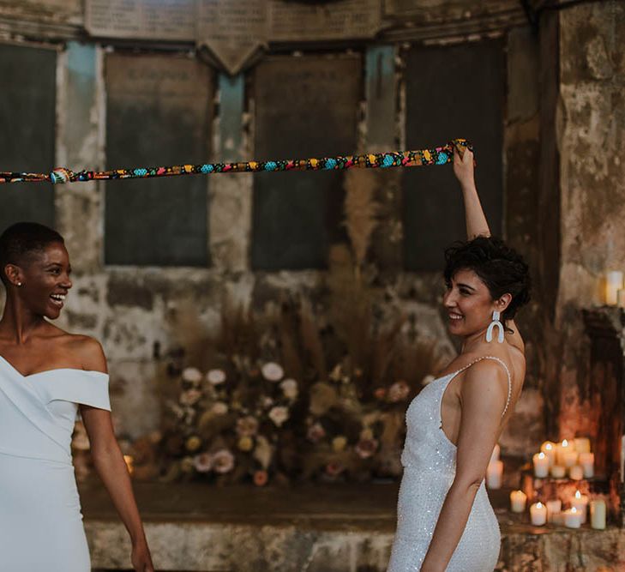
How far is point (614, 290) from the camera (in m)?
4.465
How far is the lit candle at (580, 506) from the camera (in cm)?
409.8
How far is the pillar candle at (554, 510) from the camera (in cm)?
419.9
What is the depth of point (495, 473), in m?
4.547
